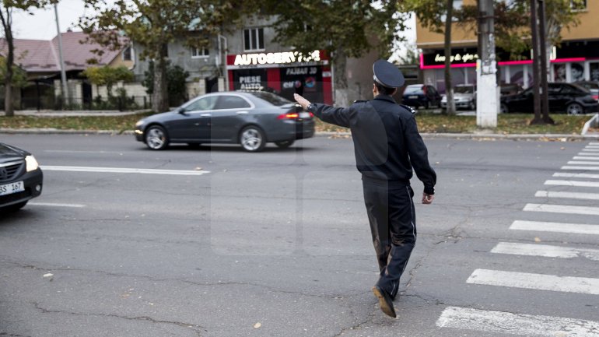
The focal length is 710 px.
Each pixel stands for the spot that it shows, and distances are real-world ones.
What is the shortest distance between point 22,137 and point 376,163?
21.5 m

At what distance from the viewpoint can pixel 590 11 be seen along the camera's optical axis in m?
40.3

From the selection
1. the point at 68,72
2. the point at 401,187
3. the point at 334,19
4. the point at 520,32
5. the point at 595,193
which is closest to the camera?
the point at 401,187

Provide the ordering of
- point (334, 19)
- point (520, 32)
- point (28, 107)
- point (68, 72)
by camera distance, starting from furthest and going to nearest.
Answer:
point (68, 72)
point (28, 107)
point (520, 32)
point (334, 19)

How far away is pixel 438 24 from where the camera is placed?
31.0 meters

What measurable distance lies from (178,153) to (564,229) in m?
11.0

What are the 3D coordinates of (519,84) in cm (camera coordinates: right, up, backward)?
(1198, 458, -3884)

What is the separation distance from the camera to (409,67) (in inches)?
2004

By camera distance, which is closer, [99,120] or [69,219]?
[69,219]

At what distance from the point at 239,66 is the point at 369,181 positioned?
45528 mm

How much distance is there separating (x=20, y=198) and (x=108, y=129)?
55.7 feet

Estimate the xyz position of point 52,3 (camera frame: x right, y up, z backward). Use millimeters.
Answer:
(-10432, 6965, -30094)

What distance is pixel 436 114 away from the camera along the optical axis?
31.5 m

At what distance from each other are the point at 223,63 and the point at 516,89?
23.1 metres

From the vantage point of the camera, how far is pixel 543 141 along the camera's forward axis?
19.9 metres

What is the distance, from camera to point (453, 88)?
126 feet

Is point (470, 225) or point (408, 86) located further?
point (408, 86)

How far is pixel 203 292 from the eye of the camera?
6.39 metres

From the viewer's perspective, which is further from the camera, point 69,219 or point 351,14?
point 351,14

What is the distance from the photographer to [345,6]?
2872cm

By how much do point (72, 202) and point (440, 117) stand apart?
19798 millimetres

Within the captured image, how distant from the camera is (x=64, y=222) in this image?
9625mm

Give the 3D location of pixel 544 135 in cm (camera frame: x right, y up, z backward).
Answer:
(712, 97, -2075)
